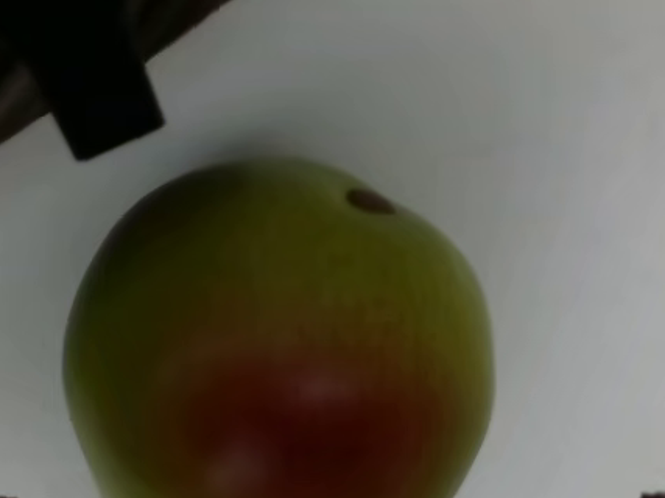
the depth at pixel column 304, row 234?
Maybe 130 millimeters.
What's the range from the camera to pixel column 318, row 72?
About 185 millimeters from the camera.
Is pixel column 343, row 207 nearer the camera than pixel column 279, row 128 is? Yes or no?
Yes.
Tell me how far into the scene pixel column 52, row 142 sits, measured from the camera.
Depth: 184 millimeters.
